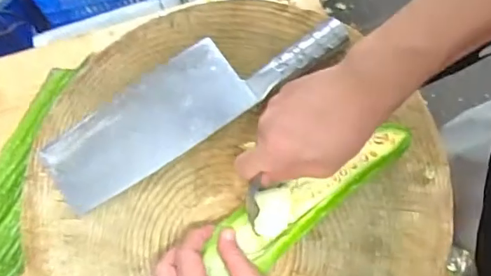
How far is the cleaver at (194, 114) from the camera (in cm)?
47.9
